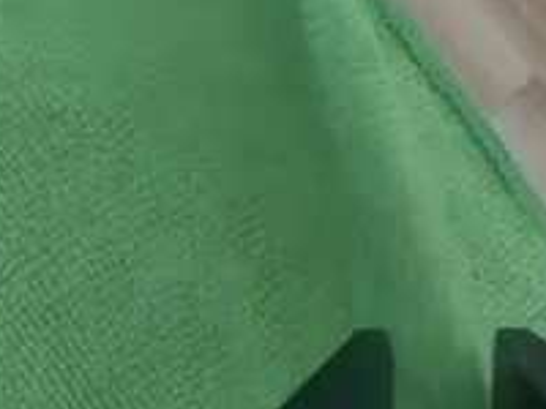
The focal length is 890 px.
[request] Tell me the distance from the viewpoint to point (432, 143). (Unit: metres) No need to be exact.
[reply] Approximately 0.18 metres
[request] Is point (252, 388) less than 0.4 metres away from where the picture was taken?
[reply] Yep
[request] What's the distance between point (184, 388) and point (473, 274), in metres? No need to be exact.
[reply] Approximately 0.06 metres
